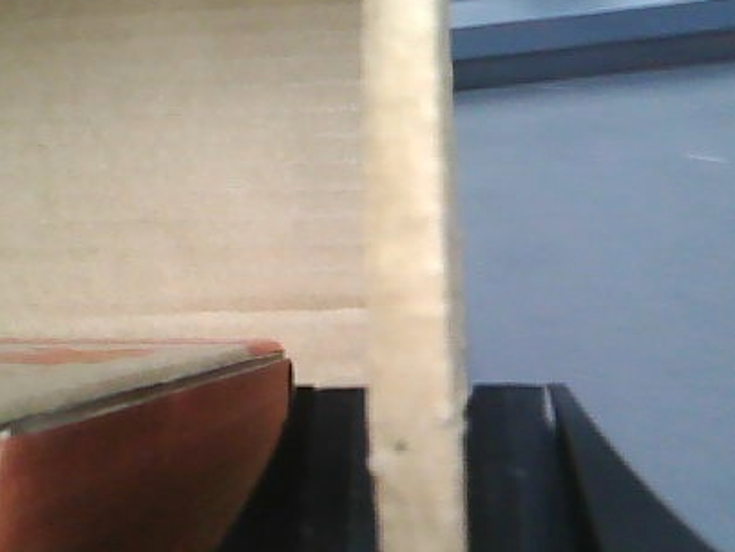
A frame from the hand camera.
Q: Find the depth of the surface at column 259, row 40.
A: 11.1in.
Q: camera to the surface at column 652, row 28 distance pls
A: 33.7in.
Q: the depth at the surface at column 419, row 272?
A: 3.0in.
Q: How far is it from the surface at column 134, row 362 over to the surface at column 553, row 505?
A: 4.0in.
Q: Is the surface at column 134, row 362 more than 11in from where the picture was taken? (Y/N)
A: N.
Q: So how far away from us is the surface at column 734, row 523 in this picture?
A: 21.3in.
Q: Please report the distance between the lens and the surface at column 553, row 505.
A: 3.5in.
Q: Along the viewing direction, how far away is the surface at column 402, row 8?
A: 3.1in.
